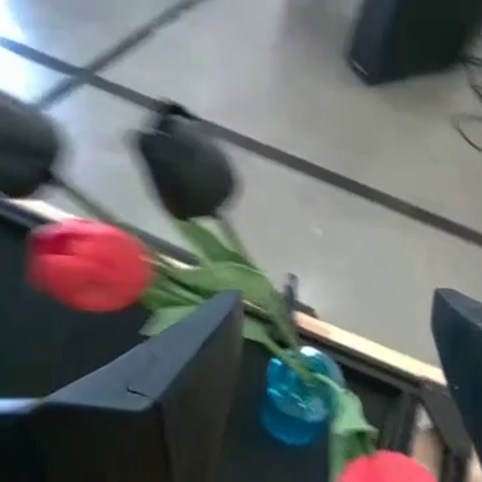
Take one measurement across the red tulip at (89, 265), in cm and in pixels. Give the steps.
Physical size ≈ 3.6 cm
Endpoints: (89, 221), (89, 311)
Size in the image = 311 − 221 = 90 px
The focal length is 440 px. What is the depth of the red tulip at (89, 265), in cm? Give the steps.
Depth = focal length × physical size ÷ size in the image = 440 × 3.6 ÷ 90 = 17.6 cm
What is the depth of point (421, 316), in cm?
146.3
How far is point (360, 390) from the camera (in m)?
0.43
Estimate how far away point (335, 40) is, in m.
2.40
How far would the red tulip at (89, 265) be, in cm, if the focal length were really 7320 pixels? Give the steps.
Depth = focal length × physical size ÷ size in the image = 7320 × 3.6 ÷ 90 = 292.8 cm
